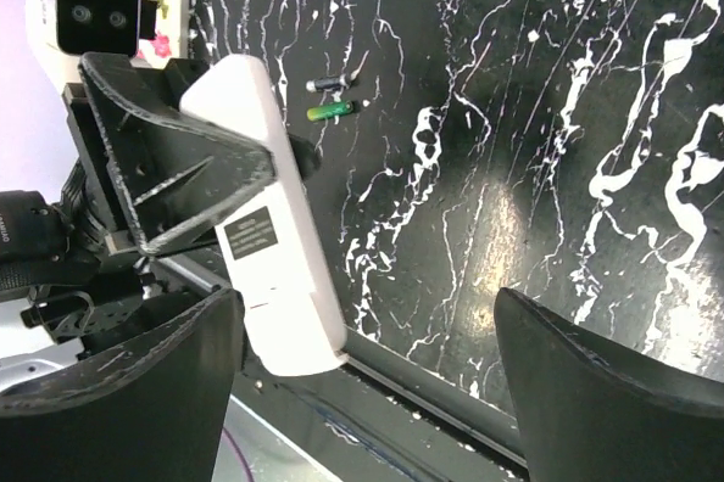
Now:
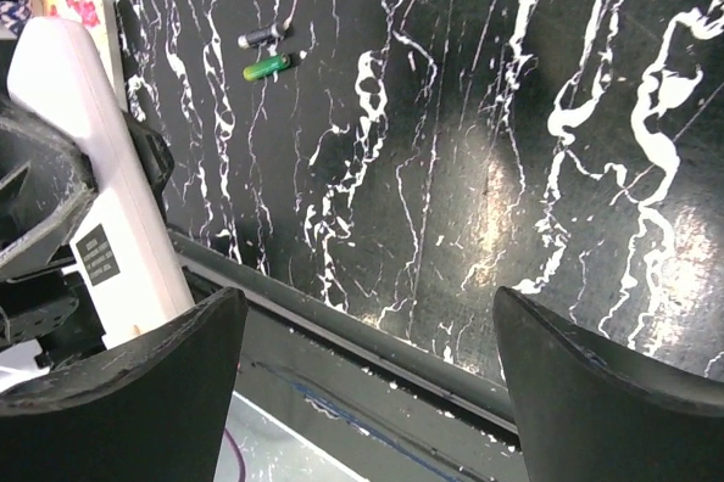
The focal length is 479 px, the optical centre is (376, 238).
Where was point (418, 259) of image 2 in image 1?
[455, 297]
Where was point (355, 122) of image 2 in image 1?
[408, 167]
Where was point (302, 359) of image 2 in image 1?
[327, 384]
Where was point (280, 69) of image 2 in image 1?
[343, 114]
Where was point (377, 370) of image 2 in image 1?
[401, 400]
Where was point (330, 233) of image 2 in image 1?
[372, 265]
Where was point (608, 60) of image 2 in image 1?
[648, 137]
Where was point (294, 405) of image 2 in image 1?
[312, 429]
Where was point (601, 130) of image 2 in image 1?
[637, 197]
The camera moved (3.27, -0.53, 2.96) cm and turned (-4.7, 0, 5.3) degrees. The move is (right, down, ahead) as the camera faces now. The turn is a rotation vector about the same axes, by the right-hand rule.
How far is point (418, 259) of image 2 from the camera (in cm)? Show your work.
Same point in image 1: (455, 297)
Lens distortion: small
Without the rotation = (455, 297) rotated by (4.7, 0, -5.3) degrees = (458, 250)
Shift in x = 458 − 418 = 40 px
Pixels from centre = 458 − 376 = 82 px
Depth = (focal length × move right − pixels from centre × move ahead) ÷ shift = (479 × 3.27 − 82 × 2.96) ÷ 40 = (1566.33 − 242.72) ÷ 40 = 1323.61 ÷ 40 = 33.1 cm
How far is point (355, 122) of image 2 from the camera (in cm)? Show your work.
Same point in image 1: (408, 167)
Lens distortion: small
Without the rotation = (408, 167) rotated by (4.7, 0, -5.3) degrees = (400, 124)
Shift in x = 400 − 355 = 45 px
Pixels from centre = 400 − 376 = 24 px
Depth = (focal length × move right − pixels from centre × move ahead) ÷ shift = (479 × 3.27 − 24 × 2.96) ÷ 45 = (1566.33 − 71.04) ÷ 45 = 1495.29 ÷ 45 = 33.2 cm
